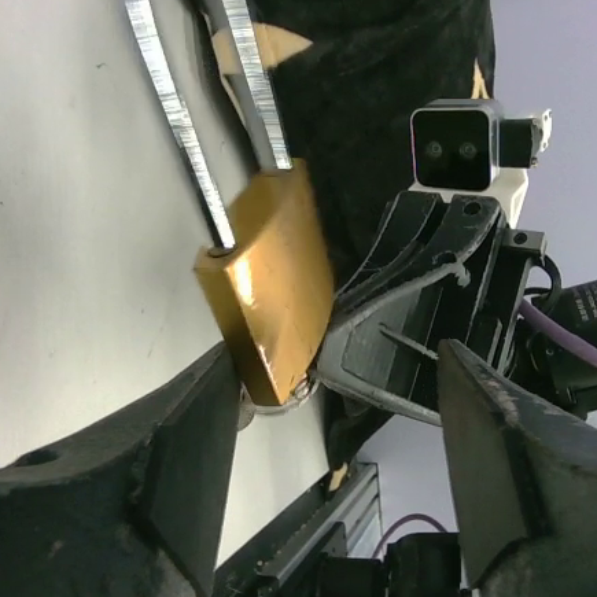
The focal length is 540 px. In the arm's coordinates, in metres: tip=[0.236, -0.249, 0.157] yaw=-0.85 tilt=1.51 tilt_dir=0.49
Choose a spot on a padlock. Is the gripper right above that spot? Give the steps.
Padlock: at (264, 273)
Going straight down, the gripper lands at: (299, 356)
Offset right in the image: about -0.028 m
Offset up in the image: about 0.012 m
Image right, in the arm's axes = (cos(yaw), sin(yaw)) = (cos(-0.85), sin(-0.85)) = (0.660, -0.751)
Image up, in the arm's axes = (-sin(yaw), cos(yaw)) = (0.751, 0.660)
Move = offset right * image right + offset up * image up = -0.028 * (0.660, -0.751) + 0.012 * (0.751, 0.660) = (-0.009, 0.029) m
Target = tip + move = (0.236, -0.249) + (-0.009, 0.029) = (0.227, -0.220) m
Distance to move = sqrt((-0.009)^2 + 0.029^2) = 0.030 m
Lined up (within 0.02 m)? 0.030 >= 0.02, so no
